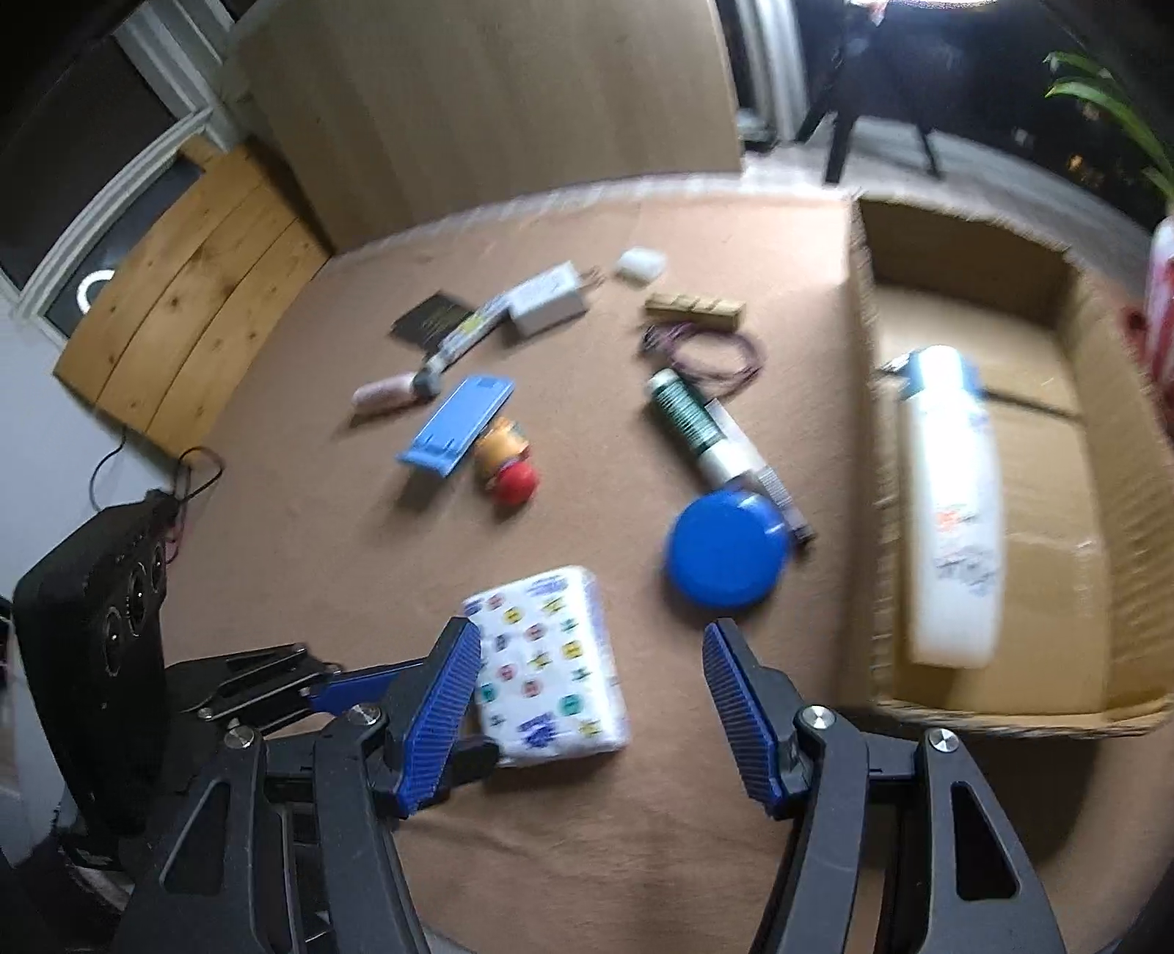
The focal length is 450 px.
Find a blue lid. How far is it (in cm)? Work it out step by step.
Pixel: (727, 544)
Edge pixels: (700, 604), (755, 493)
Apparent size = sqrt((755 - 700)^2 + (604 - 493)^2) = 124 px
Actual size: about 5.1 cm
Depth = focal length * actual size / apparent size = 450 * 5.1 / 124 = 18.5 cm
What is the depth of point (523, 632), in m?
0.172
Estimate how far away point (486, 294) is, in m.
0.322
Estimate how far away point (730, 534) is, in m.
0.176
